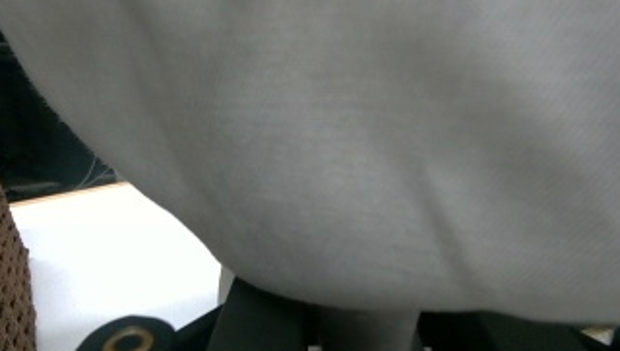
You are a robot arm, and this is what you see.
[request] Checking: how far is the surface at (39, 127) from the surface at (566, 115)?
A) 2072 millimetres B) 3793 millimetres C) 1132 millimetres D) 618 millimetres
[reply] A
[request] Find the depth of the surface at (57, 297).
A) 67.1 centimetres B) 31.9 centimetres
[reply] B
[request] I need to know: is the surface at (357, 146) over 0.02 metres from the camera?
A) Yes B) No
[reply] A
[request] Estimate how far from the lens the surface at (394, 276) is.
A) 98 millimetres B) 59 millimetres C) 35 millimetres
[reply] B
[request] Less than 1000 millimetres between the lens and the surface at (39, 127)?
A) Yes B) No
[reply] B
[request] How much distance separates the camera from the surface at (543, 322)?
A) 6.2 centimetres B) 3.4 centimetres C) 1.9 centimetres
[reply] A
